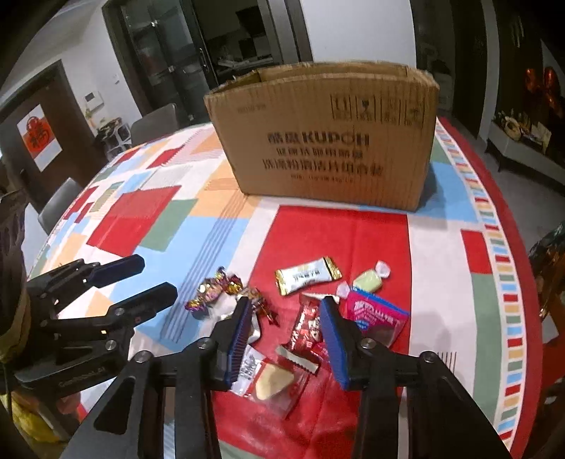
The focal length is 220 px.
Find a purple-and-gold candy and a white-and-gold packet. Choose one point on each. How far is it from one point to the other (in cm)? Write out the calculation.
Purple-and-gold candy: at (211, 291), depth: about 20.1 cm
White-and-gold packet: at (307, 275), depth: about 19.4 cm
Offset across the image: about 9.3 cm
Depth offset = 20.1 - 19.4 = 0.7 cm
Total distance = sqrt(offset across the image^2 + depth offset^2) = sqrt(9.3^2 + 0.7^2) = 9.3 cm
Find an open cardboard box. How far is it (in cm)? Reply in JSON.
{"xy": [328, 141], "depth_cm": 19.0}
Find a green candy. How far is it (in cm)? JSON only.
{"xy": [367, 280], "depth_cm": 17.8}
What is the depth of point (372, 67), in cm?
20.6
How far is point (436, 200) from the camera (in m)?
0.228
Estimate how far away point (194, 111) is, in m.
1.463
